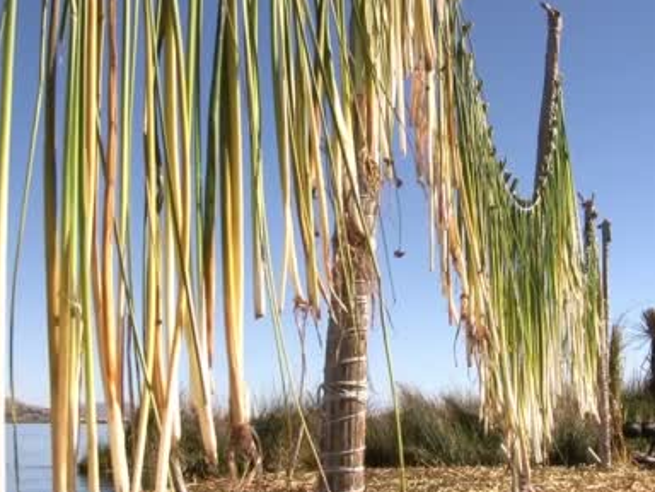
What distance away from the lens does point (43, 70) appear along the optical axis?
30.3 inches

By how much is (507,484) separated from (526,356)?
2440 mm

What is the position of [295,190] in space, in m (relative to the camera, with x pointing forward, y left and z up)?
(1.06, 0.03, 0.06)

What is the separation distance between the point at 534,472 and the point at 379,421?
415 cm

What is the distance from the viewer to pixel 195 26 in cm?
88

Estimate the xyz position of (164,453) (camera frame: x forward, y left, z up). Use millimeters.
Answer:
(805, 126, -161)

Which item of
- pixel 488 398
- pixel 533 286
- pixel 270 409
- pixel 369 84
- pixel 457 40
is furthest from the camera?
pixel 270 409

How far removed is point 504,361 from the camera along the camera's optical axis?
2934 mm

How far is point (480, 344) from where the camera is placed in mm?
2810

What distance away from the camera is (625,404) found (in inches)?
492

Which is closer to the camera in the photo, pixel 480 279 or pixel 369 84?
pixel 369 84

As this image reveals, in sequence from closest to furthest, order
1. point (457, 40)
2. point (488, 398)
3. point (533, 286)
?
1. point (457, 40)
2. point (488, 398)
3. point (533, 286)

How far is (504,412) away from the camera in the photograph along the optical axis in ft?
11.7

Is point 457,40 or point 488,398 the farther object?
point 488,398

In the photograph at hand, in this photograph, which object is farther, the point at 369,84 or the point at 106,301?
the point at 369,84

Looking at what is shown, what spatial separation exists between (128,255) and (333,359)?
7.10 feet

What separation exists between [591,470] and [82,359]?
7.69 meters

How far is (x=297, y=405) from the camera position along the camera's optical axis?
85 centimetres

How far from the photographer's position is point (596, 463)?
29.6 ft

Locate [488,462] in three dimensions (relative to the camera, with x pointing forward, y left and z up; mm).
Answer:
(10251, -1623, -2175)

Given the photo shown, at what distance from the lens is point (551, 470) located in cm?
802

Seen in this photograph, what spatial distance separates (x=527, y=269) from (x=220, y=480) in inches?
128

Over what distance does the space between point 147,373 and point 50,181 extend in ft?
0.54
